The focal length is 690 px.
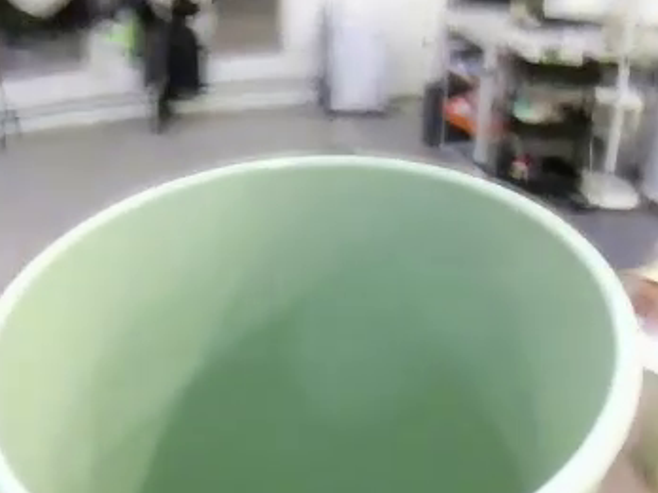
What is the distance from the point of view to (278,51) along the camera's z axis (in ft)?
13.513

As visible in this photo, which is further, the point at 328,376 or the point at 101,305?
the point at 328,376

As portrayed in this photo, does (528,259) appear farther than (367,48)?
No

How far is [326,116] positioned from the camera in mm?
4096

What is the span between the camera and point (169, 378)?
13.8 cm

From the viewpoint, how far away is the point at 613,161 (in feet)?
9.794

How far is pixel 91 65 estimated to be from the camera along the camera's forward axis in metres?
3.936

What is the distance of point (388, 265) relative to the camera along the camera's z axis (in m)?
0.137

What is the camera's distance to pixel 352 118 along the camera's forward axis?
4048mm

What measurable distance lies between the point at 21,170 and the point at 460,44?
243.9 centimetres

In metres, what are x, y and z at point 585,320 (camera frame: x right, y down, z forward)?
(0.039, 0.010, 0.099)

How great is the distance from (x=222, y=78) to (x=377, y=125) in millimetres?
1010

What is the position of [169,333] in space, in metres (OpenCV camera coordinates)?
(-0.032, 0.017, 0.134)

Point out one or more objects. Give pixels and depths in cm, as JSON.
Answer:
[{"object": "mint cup", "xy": [307, 444], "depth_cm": 16.1}]

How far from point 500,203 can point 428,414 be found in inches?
2.11

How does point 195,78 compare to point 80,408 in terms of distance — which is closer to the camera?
point 80,408

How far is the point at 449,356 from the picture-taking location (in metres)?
0.137

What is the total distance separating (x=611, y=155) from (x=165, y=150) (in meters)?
2.292
